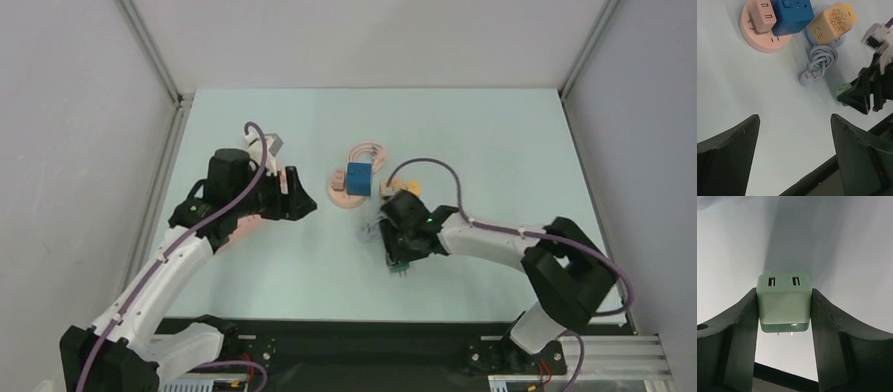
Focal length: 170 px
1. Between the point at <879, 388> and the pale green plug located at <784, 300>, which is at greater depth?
The pale green plug located at <784, 300>.
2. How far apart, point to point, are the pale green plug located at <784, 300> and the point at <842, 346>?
3 inches.
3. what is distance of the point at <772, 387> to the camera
10 inches.
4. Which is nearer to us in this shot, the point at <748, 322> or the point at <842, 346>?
The point at <842, 346>.
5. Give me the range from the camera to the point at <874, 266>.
6 inches.
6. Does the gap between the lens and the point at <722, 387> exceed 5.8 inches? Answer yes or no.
No.
